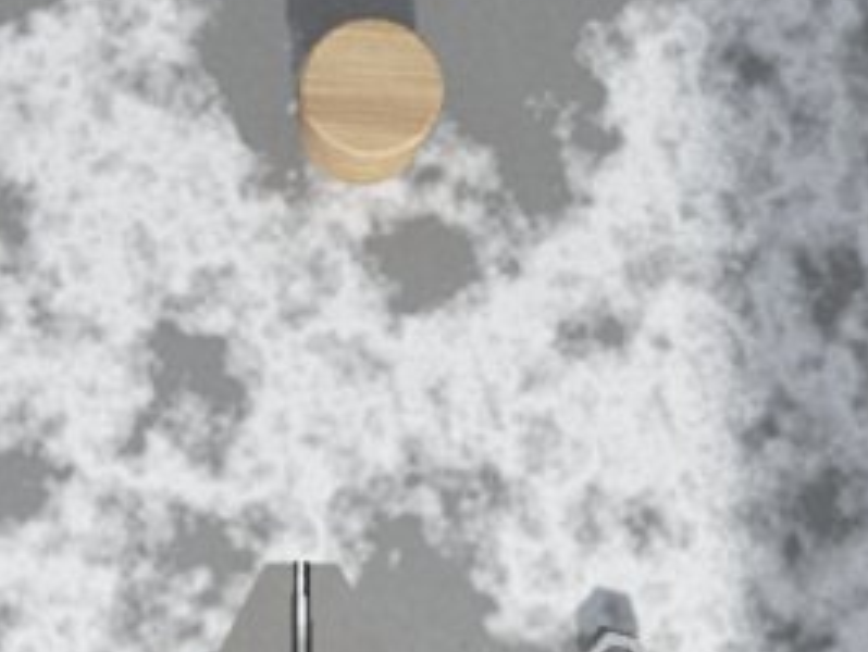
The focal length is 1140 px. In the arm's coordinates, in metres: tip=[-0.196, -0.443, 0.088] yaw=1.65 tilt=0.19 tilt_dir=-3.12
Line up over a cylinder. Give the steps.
Cylinder: pixel (367, 99)
Where the gripper would land: (296, 527)
Error right in the picture ≈ 0.014 m
Error up in the picture ≈ 0.091 m
Picture right, in the arm's axes = (cos(yaw), sin(yaw)) = (cos(1.65), sin(1.65)) = (-0.079, 0.997)
Picture up, in the arm's axes = (-sin(yaw), cos(yaw)) = (-0.997, -0.079)
Move = error right × picture right + error up × picture up = 0.014 × (-0.079, 0.997) + 0.091 × (-0.997, -0.079) = (-0.092, 0.007) m
Target = tip + move = (-0.196, -0.443) + (-0.092, 0.007) = (-0.288, -0.436) m
Length of the move = √((-0.092)² + 0.007²) = 0.092 m
Already lined up (within 0.02 m)? 0.092 ≥ 0.02, so no
